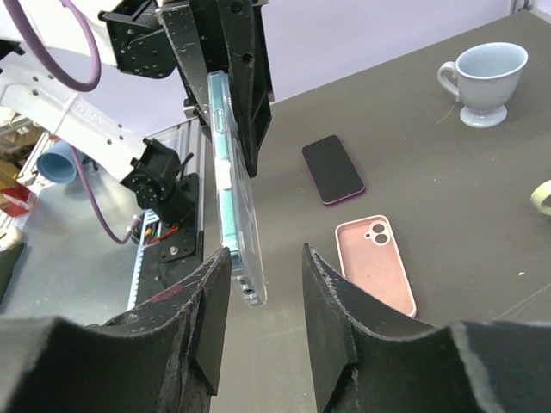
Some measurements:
> How far should I advance the hand so its fingertips are level with the purple case at [333, 169]? No need to be exact. Write numbers in words.
Thirty-three centimetres
> What left-right shift would put the TCP in line with the empty pink case at [374, 262]? No need to be exact. Write numbers in words.
Right: thirteen centimetres
> Which way should I jog the tool to line it up with the purple case at [333, 169], left or right?
Right
